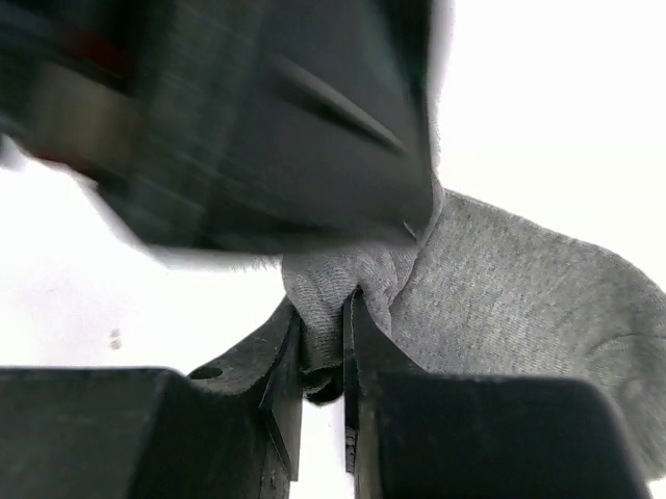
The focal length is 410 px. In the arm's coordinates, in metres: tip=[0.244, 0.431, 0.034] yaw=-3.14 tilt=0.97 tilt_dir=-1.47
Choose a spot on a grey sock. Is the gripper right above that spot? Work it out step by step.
Grey sock: at (501, 295)
Where the gripper would land: (326, 298)
Offset right in the picture ≈ 0.064 m
Offset up in the picture ≈ 0.001 m
Picture right, in the arm's axes = (cos(yaw), sin(yaw)) = (cos(-3.14), sin(-3.14)) = (-1.000, -0.002)
Picture up, in the arm's axes = (-sin(yaw), cos(yaw)) = (0.002, -1.000)
Move = offset right · picture right + offset up · picture up = 0.064 · (-1.000, -0.002) + 0.001 · (0.002, -1.000) = (-0.064, -0.001) m
New position = tip + move = (0.244, 0.431) + (-0.064, -0.001) = (0.180, 0.430) m
Distance to move = √((-0.064)² + (-0.001)²) = 0.064 m
Lined up (within 0.02 m)? 0.064 ≥ 0.02, so no
